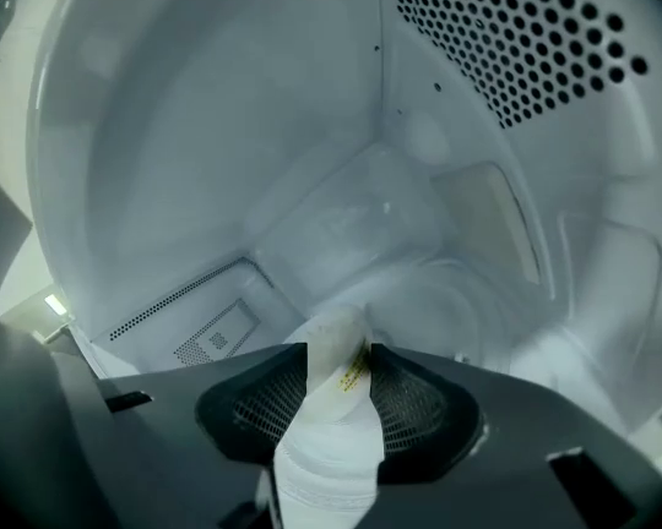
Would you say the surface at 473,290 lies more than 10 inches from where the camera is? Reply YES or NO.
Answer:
NO
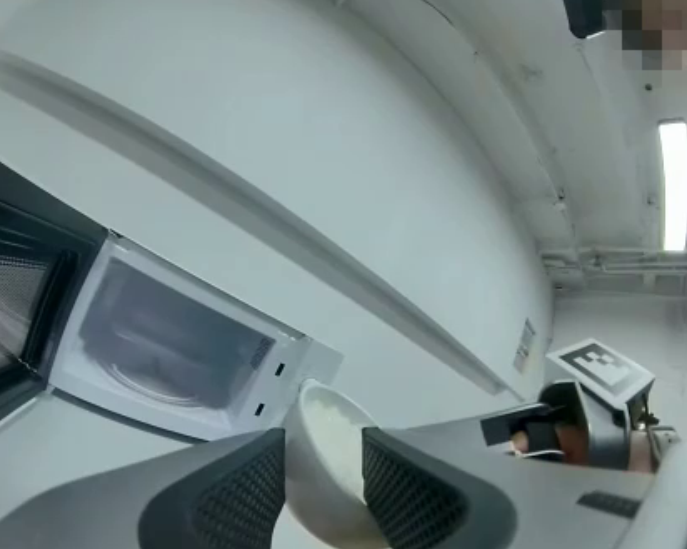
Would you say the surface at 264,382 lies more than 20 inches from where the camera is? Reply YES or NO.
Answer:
NO
